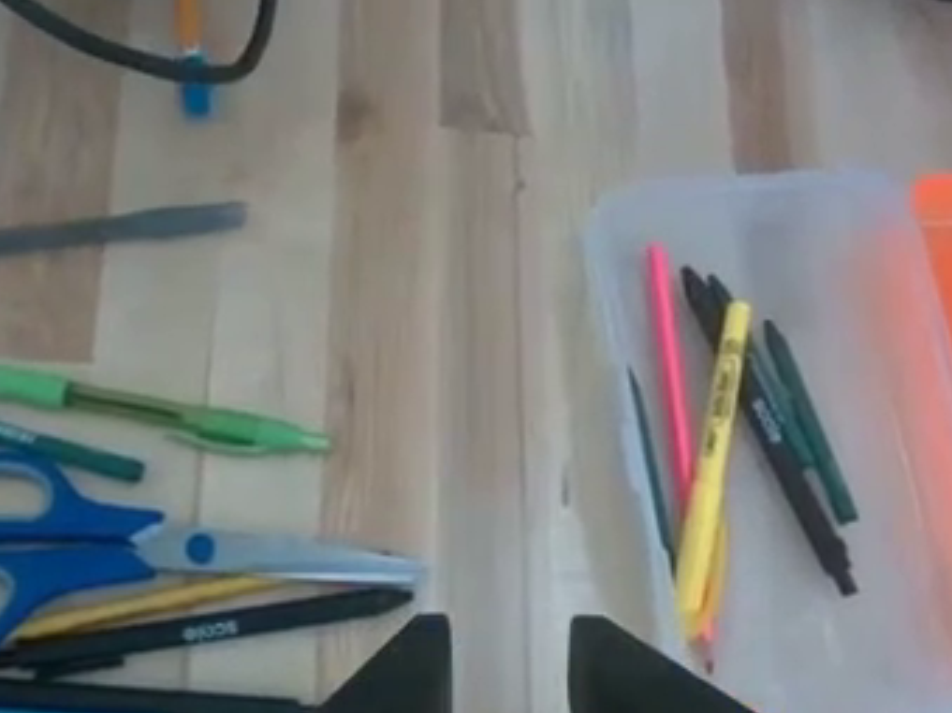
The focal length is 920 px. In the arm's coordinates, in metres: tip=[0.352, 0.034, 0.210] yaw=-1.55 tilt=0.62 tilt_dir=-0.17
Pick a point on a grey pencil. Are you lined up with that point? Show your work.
Grey pencil: pixel (35, 240)
Where the gripper would land, going straight down: (368, 701)
Error right in the picture ~ -0.130 m
Error up in the picture ~ 0.171 m
Picture right, in the arm's axes = (cos(yaw), sin(yaw)) = (cos(-1.55), sin(-1.55)) = (0.021, -1.000)
Picture up, in the arm's axes = (-sin(yaw), cos(yaw)) = (1.000, 0.021)
Move = error right * picture right + error up * picture up = -0.130 * (0.021, -1.000) + 0.171 * (1.000, 0.021) = (0.168, 0.134) m
Goal = tip + move = (0.352, 0.034) + (0.168, 0.134) = (0.520, 0.168) m
Distance to move = sqrt(0.168**2 + 0.134**2) = 0.215 m
Lined up (within 0.02 m)? 0.215 >= 0.02, so no
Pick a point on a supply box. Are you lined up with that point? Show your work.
Supply box: pixel (787, 461)
Where the gripper would land, going straight down: (368, 701)
Error right in the picture ~ 0.161 m
Error up in the picture ~ 0.093 m
Picture right, in the arm's axes = (cos(yaw), sin(yaw)) = (cos(-1.55), sin(-1.55)) = (0.021, -1.000)
Picture up, in the arm's axes = (-sin(yaw), cos(yaw)) = (1.000, 0.021)
Move = error right * picture right + error up * picture up = 0.161 * (0.021, -1.000) + 0.093 * (1.000, 0.021) = (0.096, -0.159) m
Goal = tip + move = (0.352, 0.034) + (0.096, -0.159) = (0.448, -0.125) m
Distance to move = sqrt(0.096**2 + (-0.159)**2) = 0.186 m
Lined up (within 0.02 m)? 0.186 >= 0.02, so no
